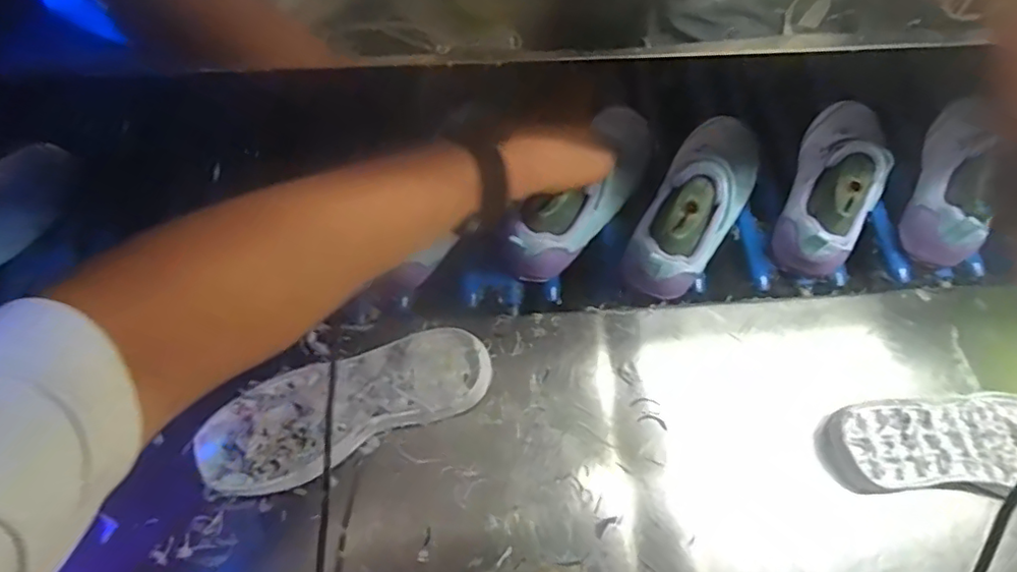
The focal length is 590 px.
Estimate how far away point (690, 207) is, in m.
0.503
